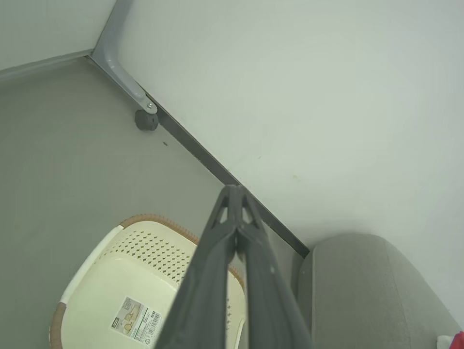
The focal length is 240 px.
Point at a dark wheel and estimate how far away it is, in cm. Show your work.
Pixel: (146, 120)
Edges: (135, 119), (158, 121)
Apparent size = √((158 − 135)² + (121 − 119)²) = 23 px
Physical size ≈ 6.7 cm
Depth = focal length × physical size ÷ apparent size = 240 × 6.7 ÷ 23 = 69.9 cm
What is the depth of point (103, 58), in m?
0.58
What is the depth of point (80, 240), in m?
0.45
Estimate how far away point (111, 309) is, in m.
0.43
